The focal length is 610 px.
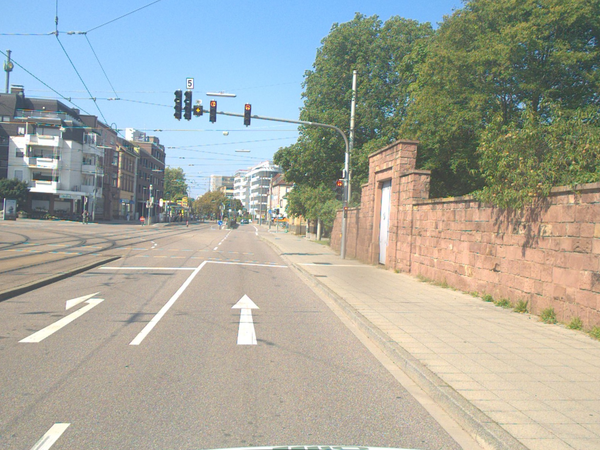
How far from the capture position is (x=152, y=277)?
1497 centimetres

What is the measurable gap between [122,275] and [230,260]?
21.1 ft

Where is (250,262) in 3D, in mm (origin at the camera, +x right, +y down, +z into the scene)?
(-1718, 1247, 21075)

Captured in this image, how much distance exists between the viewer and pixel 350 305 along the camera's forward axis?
10235 millimetres

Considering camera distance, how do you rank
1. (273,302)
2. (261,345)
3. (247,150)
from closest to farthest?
1. (261,345)
2. (273,302)
3. (247,150)

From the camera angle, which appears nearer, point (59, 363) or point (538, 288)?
point (59, 363)

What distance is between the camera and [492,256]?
11.7 meters

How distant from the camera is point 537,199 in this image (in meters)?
9.95

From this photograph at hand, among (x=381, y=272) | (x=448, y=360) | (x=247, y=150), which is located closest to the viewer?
(x=448, y=360)

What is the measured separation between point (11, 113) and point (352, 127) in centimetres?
5989

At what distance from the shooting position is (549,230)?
9.58m

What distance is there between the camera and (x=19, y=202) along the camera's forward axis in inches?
3073

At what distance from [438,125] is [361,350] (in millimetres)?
18795

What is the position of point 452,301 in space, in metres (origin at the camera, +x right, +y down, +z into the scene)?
(2.75, 1.32, 10.98)

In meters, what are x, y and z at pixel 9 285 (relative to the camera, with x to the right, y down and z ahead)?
(-5.78, 1.14, 11.97)

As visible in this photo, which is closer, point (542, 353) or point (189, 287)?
point (542, 353)

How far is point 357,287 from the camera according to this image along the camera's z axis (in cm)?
1304

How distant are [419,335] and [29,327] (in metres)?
5.25

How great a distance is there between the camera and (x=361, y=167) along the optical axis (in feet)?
109

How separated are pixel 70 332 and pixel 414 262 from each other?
1101 centimetres

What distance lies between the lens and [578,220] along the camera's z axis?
878 centimetres

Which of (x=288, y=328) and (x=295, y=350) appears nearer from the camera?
(x=295, y=350)

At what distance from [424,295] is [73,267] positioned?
932 centimetres
